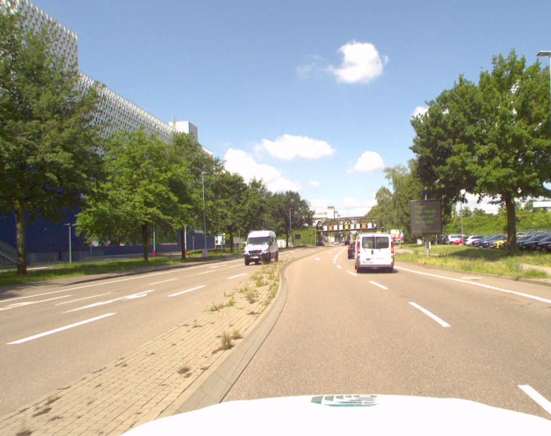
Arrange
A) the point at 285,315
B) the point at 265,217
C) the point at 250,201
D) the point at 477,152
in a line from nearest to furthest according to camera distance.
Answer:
the point at 285,315 → the point at 477,152 → the point at 250,201 → the point at 265,217

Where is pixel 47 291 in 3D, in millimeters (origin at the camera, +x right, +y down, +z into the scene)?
(-10375, 3449, 20819)

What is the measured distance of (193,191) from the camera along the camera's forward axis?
5033 centimetres

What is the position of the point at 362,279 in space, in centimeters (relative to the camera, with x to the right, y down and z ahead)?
(368, 252, 1645)

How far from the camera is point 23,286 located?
23.3 meters

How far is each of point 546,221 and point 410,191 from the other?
3248 centimetres

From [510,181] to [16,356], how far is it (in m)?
23.4

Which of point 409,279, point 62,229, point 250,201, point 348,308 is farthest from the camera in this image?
point 250,201

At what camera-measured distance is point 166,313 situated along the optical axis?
10245 mm

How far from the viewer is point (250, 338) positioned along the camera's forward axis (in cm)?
611

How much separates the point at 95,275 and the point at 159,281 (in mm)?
9239

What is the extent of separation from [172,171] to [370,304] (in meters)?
36.3

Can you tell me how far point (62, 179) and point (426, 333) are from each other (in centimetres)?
2668

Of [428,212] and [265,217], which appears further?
[265,217]

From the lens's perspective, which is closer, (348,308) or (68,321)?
(348,308)

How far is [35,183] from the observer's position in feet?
107

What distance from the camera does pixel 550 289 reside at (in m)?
11.2

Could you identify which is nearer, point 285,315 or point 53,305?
point 285,315

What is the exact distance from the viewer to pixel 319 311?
8.83 metres

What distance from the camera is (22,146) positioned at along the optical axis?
2634 cm

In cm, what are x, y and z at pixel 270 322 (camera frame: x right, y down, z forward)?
(-4, 192, 760)

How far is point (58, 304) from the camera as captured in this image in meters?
14.5

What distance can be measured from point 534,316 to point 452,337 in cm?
267
